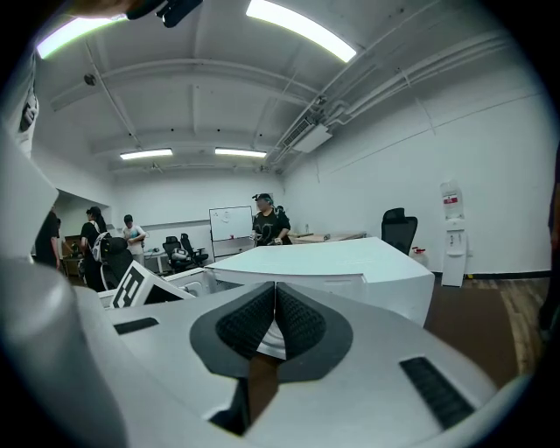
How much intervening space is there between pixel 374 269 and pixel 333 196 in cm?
298.8

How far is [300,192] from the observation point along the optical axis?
3945 millimetres

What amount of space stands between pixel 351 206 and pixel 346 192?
0.957 feet

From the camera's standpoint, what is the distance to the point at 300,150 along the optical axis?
3.00 metres

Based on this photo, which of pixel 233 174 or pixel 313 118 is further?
pixel 233 174

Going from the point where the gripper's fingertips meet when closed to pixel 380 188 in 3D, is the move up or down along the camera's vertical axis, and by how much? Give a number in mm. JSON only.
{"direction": "up", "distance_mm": 586}

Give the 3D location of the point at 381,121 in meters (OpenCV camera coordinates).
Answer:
(1.779, -1.701, 1.621)

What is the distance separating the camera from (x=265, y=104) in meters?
2.11

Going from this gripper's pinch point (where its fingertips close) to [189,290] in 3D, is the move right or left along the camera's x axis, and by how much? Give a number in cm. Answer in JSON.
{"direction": "left", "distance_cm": 19.3}

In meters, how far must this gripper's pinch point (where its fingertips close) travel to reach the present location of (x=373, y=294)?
0.14

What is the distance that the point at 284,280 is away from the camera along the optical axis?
0.714ft

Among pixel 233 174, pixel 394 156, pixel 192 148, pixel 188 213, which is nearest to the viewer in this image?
pixel 394 156

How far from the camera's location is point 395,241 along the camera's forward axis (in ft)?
3.85

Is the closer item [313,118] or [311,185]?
[313,118]

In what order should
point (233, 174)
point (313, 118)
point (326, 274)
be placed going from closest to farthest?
point (326, 274)
point (313, 118)
point (233, 174)

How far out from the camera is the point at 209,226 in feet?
12.25

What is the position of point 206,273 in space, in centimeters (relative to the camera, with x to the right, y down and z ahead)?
(-17.6, 13.2, 29.1)

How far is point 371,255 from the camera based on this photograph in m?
0.23

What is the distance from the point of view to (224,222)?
3523 millimetres

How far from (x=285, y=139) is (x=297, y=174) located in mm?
1413

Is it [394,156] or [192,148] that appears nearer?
[394,156]

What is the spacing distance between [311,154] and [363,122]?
1610mm

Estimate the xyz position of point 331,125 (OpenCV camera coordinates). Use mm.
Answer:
(1085, -1915, 2258)

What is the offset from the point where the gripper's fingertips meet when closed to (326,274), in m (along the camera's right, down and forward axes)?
(0.082, 0.031, 0.082)

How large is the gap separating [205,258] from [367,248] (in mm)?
3904

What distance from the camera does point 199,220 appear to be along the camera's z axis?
359.0cm

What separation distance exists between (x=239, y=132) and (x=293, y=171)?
2.04m
